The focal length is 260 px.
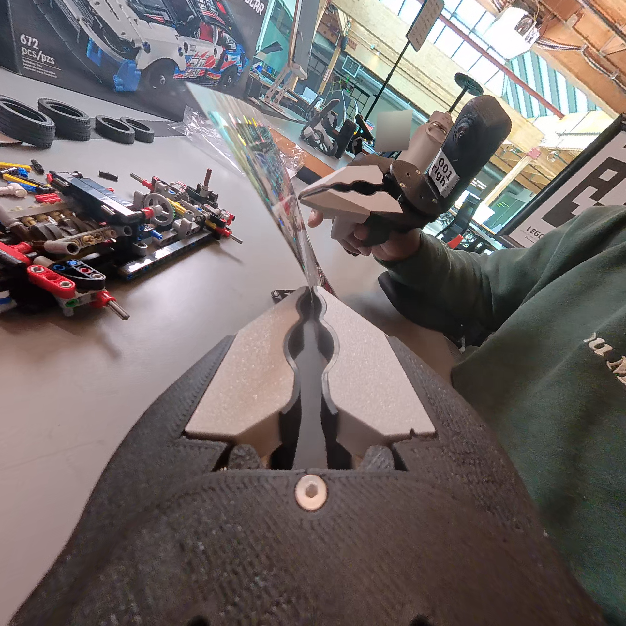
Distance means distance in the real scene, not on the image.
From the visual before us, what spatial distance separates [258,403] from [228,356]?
2.2 centimetres

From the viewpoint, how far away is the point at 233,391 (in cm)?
7.5

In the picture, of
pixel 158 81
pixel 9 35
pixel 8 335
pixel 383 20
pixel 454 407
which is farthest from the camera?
pixel 383 20

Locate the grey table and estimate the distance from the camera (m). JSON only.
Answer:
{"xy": [84, 389], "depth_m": 0.140}

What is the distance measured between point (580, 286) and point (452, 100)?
19.858ft

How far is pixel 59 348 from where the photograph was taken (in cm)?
14.8

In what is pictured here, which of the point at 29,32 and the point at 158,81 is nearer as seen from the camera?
the point at 29,32

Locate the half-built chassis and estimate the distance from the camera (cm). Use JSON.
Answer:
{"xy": [111, 223], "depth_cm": 18.4}

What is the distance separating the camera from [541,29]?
11.079 feet

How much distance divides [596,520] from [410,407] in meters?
0.241

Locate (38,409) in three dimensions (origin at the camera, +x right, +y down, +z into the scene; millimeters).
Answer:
(-132, 46, 126)

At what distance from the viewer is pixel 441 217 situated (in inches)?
189.54

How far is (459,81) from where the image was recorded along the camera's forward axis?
3154 mm

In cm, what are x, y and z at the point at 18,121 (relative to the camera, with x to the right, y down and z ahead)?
(-27.0, -17.5, 24.1)

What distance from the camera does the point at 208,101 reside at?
0.081 m

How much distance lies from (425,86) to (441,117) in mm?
5458

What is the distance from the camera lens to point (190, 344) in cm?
19.1

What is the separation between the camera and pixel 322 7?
4655 millimetres

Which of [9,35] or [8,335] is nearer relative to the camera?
[8,335]
